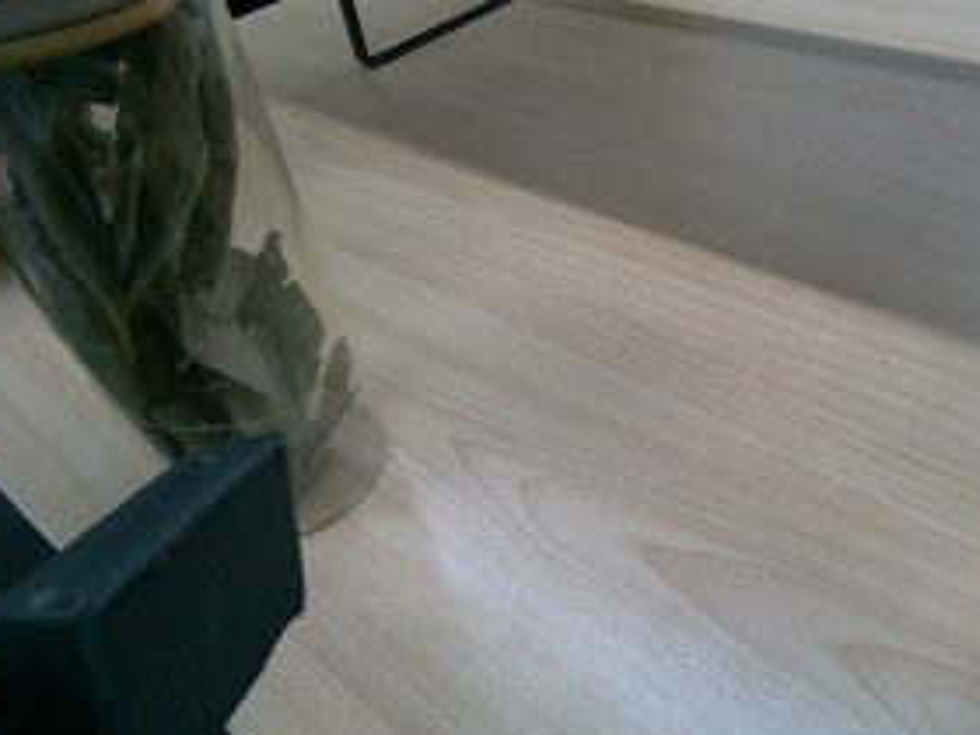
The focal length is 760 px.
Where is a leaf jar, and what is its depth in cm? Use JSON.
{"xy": [78, 110], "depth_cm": 13.7}
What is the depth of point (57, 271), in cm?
15.5
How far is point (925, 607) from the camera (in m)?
0.19
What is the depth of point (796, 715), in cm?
17.4
